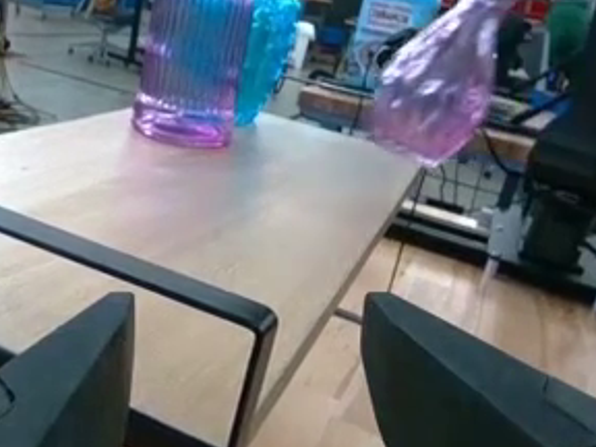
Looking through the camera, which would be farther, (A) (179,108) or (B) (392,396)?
(A) (179,108)

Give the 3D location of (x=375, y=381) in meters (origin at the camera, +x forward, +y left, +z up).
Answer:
(0.102, -0.011, -0.023)

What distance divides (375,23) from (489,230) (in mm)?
1317

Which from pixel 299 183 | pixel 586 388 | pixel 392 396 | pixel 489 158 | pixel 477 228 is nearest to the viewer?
pixel 392 396

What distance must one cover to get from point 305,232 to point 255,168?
90mm

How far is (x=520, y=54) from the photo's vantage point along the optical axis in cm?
194.4

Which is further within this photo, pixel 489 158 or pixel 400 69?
pixel 489 158

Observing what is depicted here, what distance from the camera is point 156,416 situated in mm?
152

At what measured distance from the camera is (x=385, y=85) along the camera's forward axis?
372 millimetres

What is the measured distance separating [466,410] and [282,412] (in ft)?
1.157

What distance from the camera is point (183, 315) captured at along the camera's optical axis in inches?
7.77

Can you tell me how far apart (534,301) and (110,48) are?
577.8cm

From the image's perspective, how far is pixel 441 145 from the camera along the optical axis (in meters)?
0.374

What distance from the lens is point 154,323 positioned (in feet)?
0.616

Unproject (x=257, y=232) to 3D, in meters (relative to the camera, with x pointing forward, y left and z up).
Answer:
(0.278, 0.018, -0.004)

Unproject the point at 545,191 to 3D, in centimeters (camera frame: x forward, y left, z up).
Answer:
(72.4, -24.7, 3.3)

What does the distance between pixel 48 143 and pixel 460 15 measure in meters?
0.223

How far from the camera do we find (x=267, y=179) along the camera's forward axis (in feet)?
1.176

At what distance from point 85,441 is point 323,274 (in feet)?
0.610

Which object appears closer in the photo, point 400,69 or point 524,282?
point 400,69

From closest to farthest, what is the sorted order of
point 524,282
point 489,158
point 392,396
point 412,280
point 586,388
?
point 392,396, point 586,388, point 412,280, point 524,282, point 489,158

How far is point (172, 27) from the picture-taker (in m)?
0.369

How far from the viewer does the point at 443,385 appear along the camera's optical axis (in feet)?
0.273
